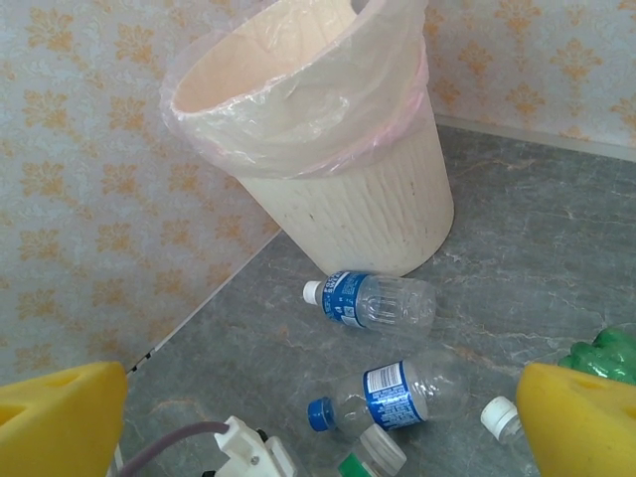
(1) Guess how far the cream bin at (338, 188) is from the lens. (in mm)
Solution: About 377 mm.
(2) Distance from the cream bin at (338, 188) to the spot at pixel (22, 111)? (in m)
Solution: It comes to 0.418 m.
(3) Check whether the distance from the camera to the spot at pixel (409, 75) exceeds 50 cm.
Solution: No.
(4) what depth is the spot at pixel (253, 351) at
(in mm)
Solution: Depth: 530 mm.
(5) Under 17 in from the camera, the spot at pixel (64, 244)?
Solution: No.
